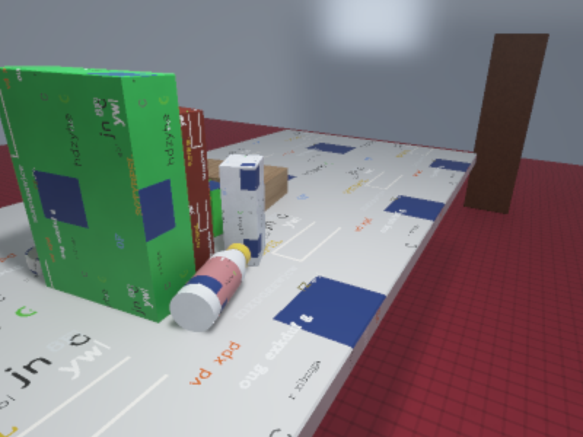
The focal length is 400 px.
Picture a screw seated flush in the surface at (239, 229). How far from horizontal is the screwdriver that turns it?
0°.

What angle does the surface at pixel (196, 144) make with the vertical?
0°.

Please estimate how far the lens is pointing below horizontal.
23°.

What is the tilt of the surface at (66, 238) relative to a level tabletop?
90°.

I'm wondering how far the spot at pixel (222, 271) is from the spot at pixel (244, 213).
9.0 cm.

